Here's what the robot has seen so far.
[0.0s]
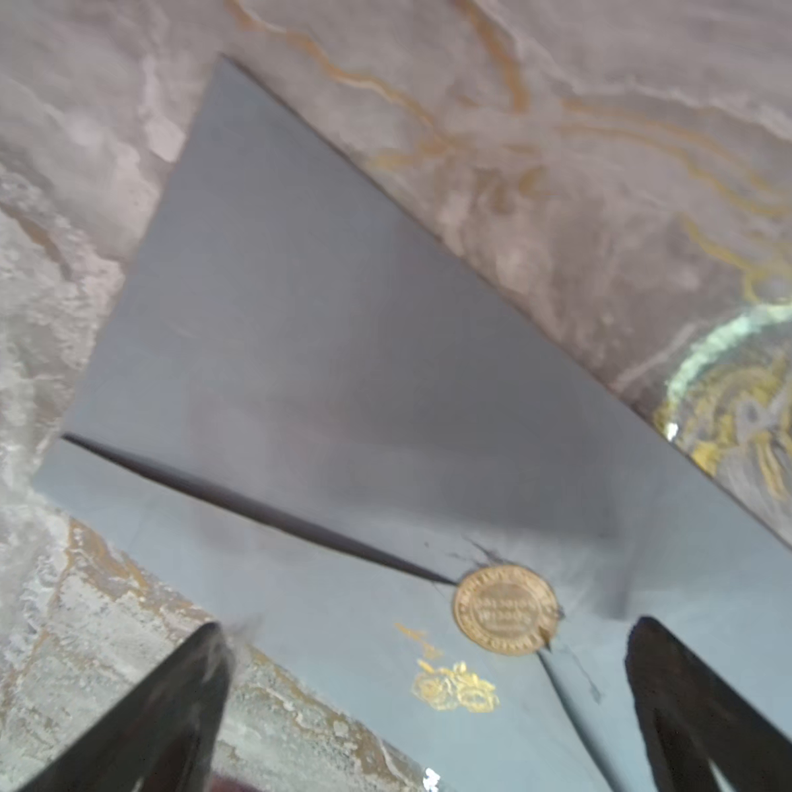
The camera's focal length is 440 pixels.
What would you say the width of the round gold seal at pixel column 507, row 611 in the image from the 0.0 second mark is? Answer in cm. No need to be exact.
Around 3 centimeters.
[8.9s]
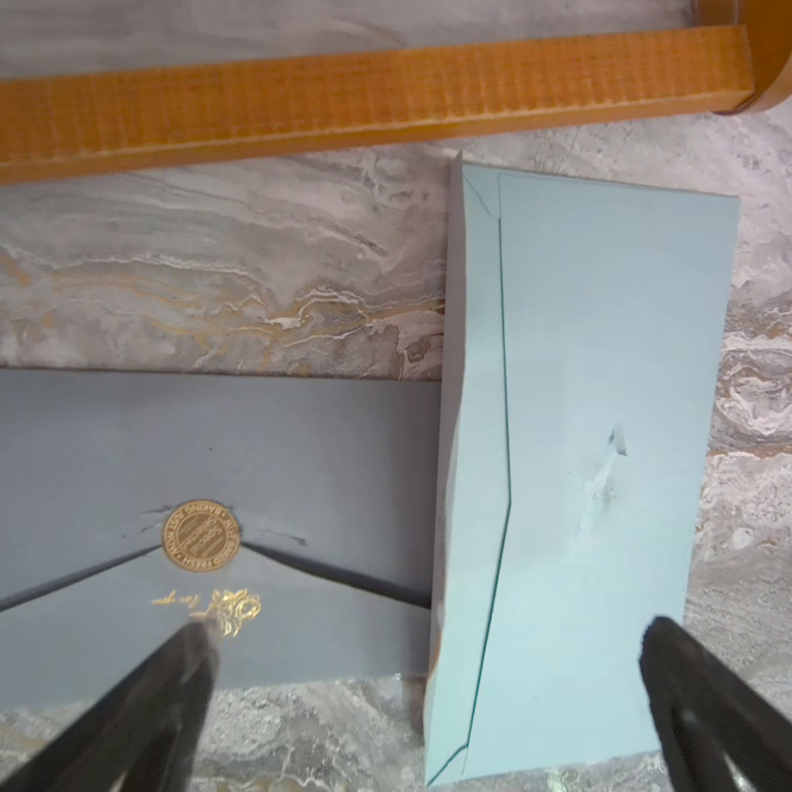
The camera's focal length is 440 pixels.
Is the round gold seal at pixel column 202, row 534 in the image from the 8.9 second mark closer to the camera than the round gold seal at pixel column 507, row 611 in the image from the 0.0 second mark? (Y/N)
N.
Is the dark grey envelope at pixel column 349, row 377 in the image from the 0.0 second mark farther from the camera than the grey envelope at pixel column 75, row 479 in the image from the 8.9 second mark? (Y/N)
N.
